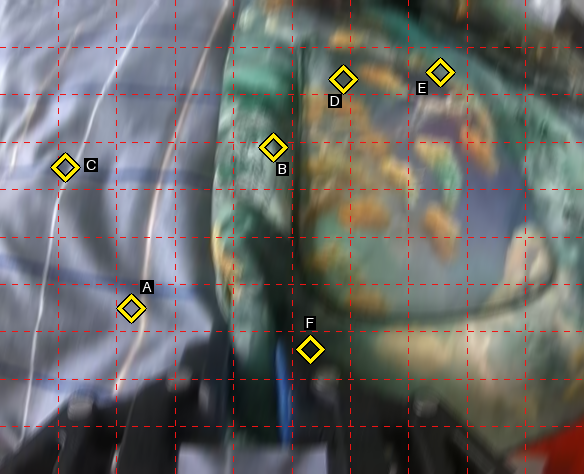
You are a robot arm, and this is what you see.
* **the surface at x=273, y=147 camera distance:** 4.7 inches
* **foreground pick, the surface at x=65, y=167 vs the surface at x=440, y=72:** the surface at x=65, y=167
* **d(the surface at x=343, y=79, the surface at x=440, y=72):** 3.0 inches
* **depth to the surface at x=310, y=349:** 3.6 inches
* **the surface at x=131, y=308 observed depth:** 4.4 inches
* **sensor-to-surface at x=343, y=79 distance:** 5.6 inches
